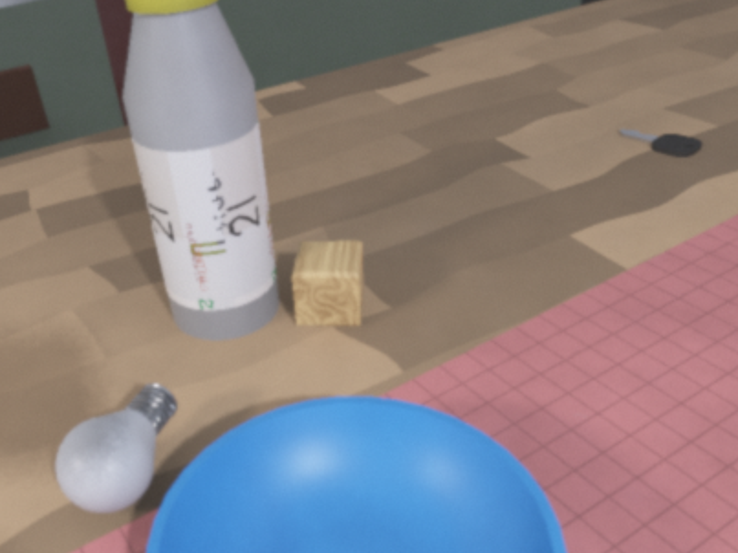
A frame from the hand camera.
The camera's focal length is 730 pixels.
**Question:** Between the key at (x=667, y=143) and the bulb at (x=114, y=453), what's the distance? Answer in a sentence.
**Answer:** The distance from the key at (x=667, y=143) to the bulb at (x=114, y=453) is 33.9 cm.

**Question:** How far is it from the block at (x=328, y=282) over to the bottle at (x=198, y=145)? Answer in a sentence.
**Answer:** Measured in 3D, the distance from the block at (x=328, y=282) to the bottle at (x=198, y=145) is 7.2 cm.

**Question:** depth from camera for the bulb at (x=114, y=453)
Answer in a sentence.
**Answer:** The z-distance from the camera to the bulb at (x=114, y=453) is 19.9 cm.

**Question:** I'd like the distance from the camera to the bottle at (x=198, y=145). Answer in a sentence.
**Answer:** Along the camera's viewing axis, the bottle at (x=198, y=145) is 24.0 cm out.

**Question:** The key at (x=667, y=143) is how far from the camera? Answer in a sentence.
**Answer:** The key at (x=667, y=143) is at a depth of 41.6 cm.

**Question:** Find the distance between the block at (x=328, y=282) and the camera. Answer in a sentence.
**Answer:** From the lens, the block at (x=328, y=282) is about 27.8 cm away.

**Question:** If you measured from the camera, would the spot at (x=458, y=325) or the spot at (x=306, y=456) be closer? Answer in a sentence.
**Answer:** From the camera's viewpoint, the closer of the spot at (x=458, y=325) and the spot at (x=306, y=456) is the spot at (x=306, y=456).

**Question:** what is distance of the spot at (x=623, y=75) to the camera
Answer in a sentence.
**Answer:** The distance between the lens and the spot at (x=623, y=75) is 51.3 cm.

